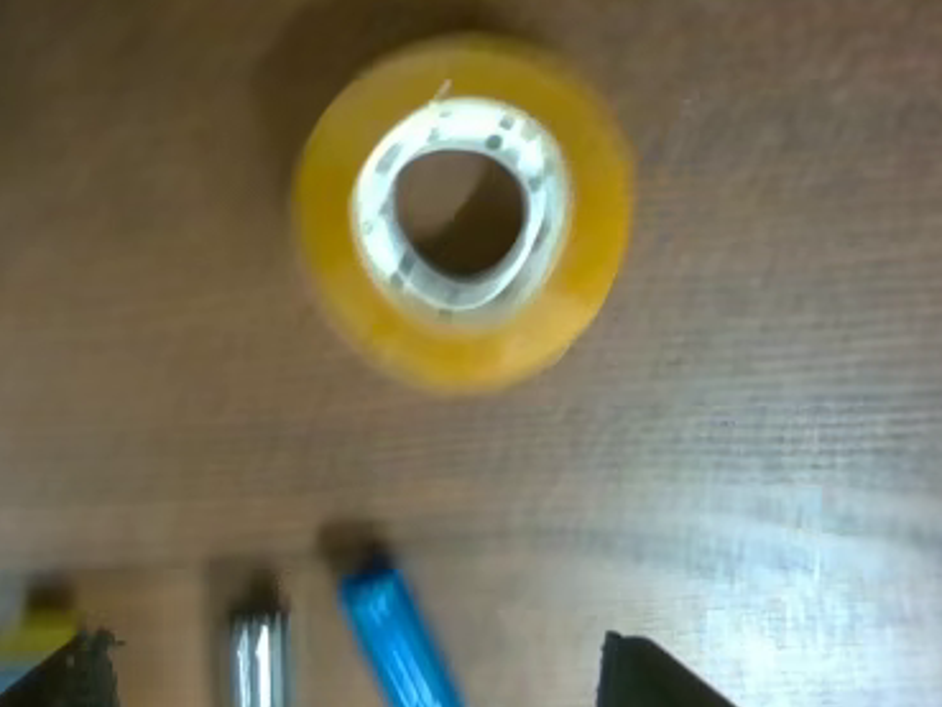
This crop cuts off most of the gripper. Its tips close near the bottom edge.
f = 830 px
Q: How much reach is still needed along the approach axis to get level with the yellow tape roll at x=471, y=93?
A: about 6.7 cm
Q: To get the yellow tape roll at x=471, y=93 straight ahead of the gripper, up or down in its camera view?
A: up
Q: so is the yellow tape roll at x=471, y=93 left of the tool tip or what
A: no
